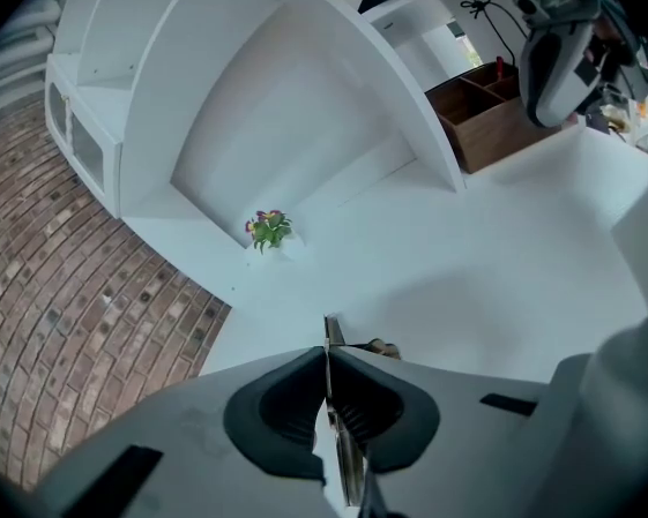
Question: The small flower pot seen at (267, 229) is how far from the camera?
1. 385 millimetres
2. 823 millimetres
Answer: 1

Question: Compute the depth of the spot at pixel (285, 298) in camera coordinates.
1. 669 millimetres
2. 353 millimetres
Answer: 2

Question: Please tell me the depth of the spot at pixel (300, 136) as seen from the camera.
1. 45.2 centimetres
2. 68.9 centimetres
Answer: 1

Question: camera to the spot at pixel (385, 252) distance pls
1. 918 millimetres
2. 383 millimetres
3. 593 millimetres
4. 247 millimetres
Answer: 4

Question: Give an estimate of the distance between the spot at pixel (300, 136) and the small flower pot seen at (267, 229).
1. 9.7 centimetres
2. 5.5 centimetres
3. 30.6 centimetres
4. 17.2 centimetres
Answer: 3

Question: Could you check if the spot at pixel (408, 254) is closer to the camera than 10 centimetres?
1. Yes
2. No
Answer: 2

